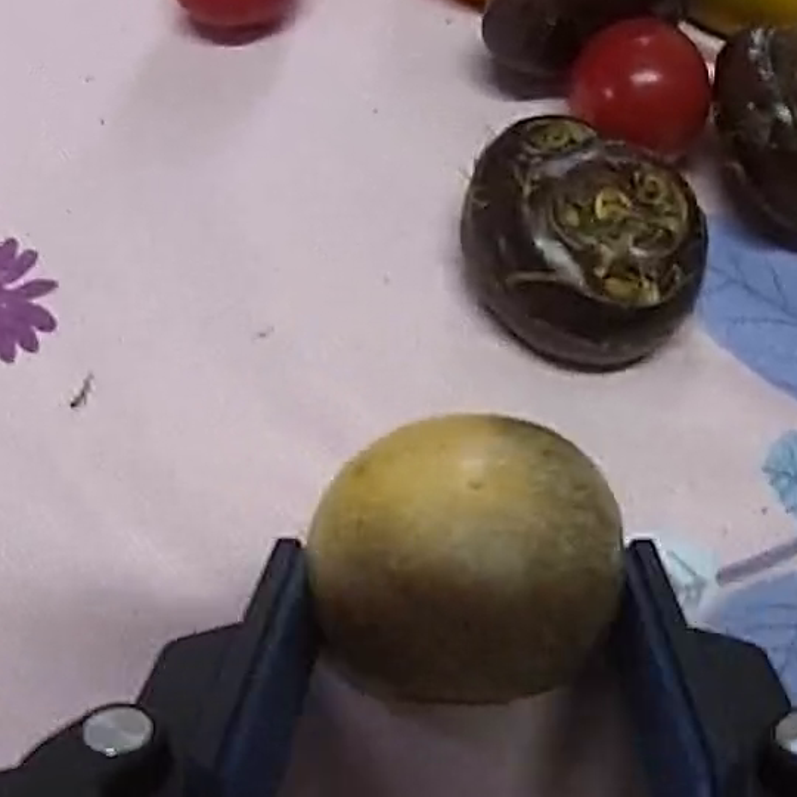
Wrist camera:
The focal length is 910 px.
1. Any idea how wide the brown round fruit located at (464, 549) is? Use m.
0.040m
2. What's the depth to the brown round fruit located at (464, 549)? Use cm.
10.4cm
